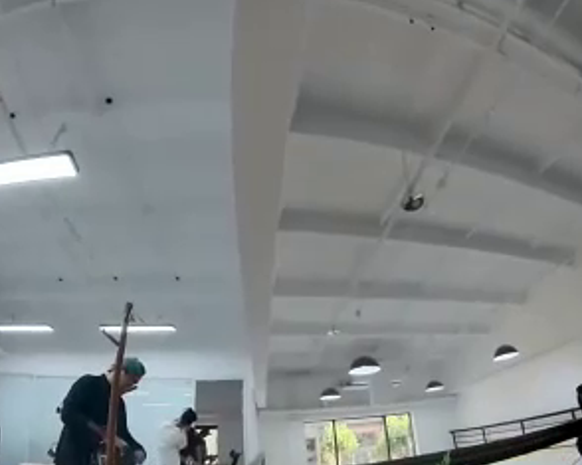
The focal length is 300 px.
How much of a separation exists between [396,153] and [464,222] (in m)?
1.715

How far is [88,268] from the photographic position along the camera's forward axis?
4516 millimetres

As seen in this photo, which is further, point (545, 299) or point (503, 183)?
point (545, 299)

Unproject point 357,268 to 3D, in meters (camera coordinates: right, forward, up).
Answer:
(1.096, 4.926, -0.567)

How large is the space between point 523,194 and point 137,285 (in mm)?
6137

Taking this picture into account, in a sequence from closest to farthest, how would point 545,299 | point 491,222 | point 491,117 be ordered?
point 491,117 → point 491,222 → point 545,299

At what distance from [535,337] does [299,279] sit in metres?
5.181

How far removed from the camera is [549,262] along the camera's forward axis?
429.0cm

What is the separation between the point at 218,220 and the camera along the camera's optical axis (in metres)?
3.980

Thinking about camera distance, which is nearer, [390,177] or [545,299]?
[390,177]

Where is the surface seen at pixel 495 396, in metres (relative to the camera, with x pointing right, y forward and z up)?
(4.520, 4.897, -3.410)

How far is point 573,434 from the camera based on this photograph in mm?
698

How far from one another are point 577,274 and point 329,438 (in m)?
6.335

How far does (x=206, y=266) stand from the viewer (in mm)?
4695

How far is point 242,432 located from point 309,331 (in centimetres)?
241.3

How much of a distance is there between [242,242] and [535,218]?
4512mm

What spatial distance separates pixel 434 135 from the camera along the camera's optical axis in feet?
9.562

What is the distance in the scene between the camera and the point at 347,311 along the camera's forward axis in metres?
5.753

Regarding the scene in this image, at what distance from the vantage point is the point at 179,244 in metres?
4.271

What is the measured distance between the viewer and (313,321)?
596.6cm

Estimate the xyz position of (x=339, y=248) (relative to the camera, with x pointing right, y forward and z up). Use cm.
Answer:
(71.4, 448.3, -22.0)

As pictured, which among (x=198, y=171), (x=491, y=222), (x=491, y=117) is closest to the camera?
(x=491, y=117)

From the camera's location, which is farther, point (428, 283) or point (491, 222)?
point (428, 283)
